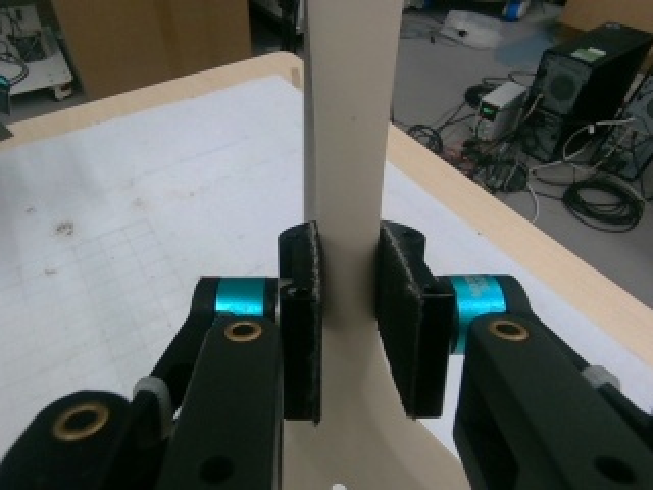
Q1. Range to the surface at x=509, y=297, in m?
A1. 0.081 metres.

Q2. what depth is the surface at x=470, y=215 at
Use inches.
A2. 17.8 inches.

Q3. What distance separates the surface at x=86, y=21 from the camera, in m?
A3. 1.580 metres.

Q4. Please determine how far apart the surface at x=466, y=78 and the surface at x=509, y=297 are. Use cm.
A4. 220.6 centimetres.

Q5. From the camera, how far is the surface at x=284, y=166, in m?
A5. 0.496 metres.

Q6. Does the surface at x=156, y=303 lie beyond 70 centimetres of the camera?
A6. Nope.

